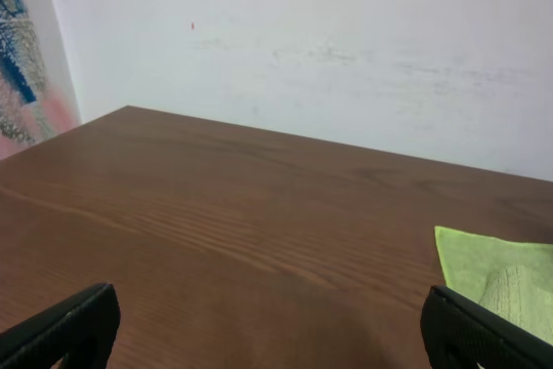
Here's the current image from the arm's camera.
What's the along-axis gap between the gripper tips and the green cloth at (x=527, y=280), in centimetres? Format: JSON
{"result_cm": 19.1}
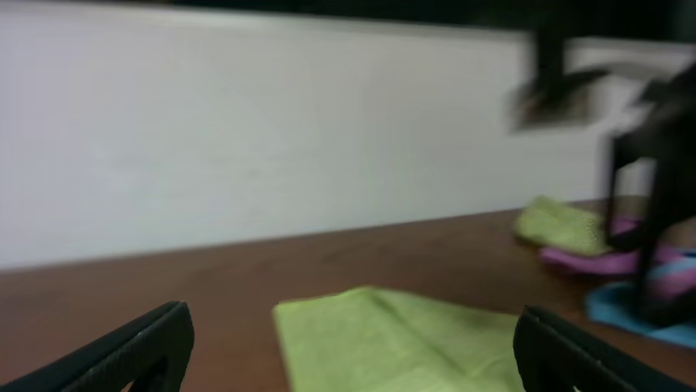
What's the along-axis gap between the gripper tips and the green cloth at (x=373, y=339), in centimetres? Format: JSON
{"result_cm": 22.3}
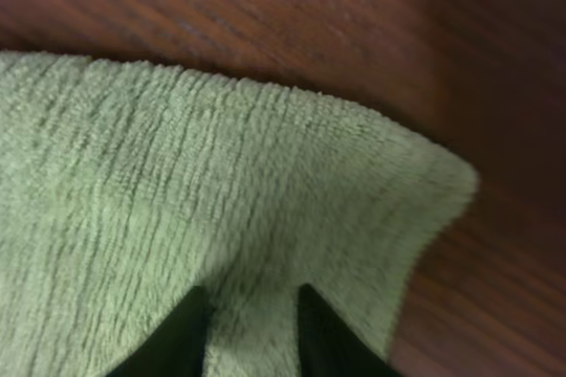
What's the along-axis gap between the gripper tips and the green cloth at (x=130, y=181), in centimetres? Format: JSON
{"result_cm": 1.5}
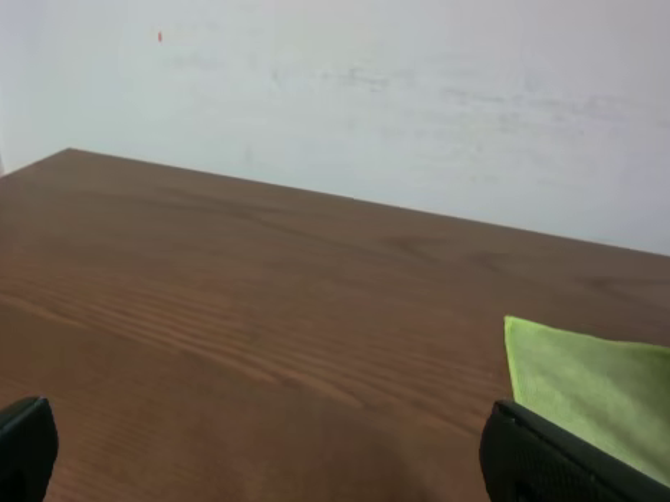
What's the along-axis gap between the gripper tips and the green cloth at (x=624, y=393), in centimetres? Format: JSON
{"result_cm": 19.2}
